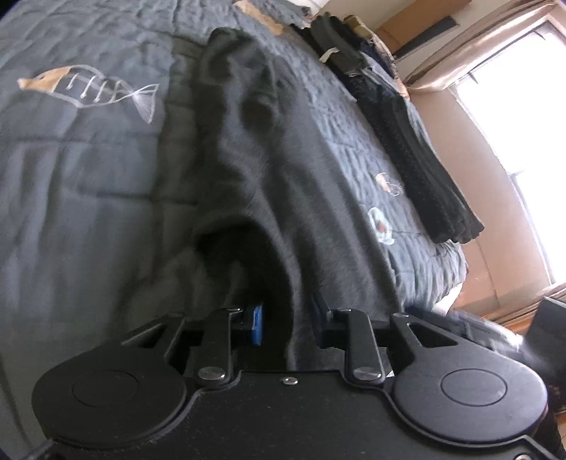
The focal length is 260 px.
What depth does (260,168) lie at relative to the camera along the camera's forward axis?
195 millimetres

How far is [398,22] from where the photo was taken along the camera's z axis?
1419 millimetres

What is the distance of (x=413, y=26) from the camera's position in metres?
1.37

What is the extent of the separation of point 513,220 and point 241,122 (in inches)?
64.08

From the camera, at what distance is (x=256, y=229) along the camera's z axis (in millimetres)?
153

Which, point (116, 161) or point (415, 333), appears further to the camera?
point (116, 161)

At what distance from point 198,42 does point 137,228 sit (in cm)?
29.8

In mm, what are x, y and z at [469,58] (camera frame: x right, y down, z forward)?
(1180, -1154, 1138)

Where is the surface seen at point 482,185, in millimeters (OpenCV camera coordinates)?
(1153, -290, 1258)

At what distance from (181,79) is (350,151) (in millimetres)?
316

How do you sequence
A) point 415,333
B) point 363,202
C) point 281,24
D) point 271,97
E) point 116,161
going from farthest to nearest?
point 281,24
point 363,202
point 271,97
point 116,161
point 415,333

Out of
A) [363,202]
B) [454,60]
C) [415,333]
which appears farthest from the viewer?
[454,60]

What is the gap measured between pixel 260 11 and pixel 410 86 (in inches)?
47.97

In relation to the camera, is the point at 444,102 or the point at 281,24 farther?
the point at 444,102

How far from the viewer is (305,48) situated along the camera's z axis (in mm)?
699

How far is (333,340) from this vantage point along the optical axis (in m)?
0.09

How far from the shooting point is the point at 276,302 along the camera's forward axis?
0.14m

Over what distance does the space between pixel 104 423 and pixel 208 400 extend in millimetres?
26

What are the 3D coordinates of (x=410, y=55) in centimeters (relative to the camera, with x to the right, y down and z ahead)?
(90.4, -134.1, 150.2)

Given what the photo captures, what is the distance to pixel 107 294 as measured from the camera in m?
0.11

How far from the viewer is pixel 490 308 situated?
1.17 meters

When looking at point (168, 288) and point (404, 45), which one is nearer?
point (168, 288)

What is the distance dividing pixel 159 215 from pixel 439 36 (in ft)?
7.29
